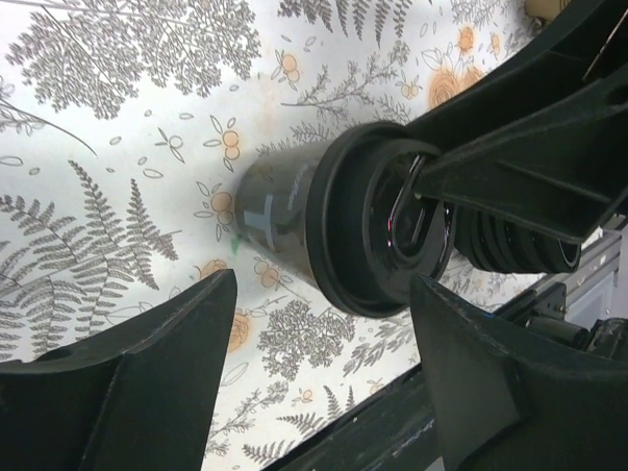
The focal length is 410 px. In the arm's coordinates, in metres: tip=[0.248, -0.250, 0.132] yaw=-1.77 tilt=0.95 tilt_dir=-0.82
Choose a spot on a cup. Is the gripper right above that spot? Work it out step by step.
Cup: at (331, 207)
Going straight down, the gripper lands at: (199, 240)
Gap right in the picture ~ 0.011 m
Gap up in the picture ~ 0.027 m
Picture right, in the arm's axes = (cos(yaw), sin(yaw)) = (cos(-1.77), sin(-1.77)) = (-0.198, -0.980)
Picture up, in the arm's axes = (-sin(yaw), cos(yaw)) = (0.980, -0.198)
Move = gap right * picture right + gap up * picture up = 0.011 * (-0.198, -0.980) + 0.027 * (0.980, -0.198) = (0.024, -0.016) m
Target = tip + move = (0.248, -0.250) + (0.024, -0.016) = (0.272, -0.266) m
Length of the move = sqrt(0.024**2 + (-0.016)**2) = 0.029 m
Lined up (within 0.02 m)? 0.029 >= 0.02, so no
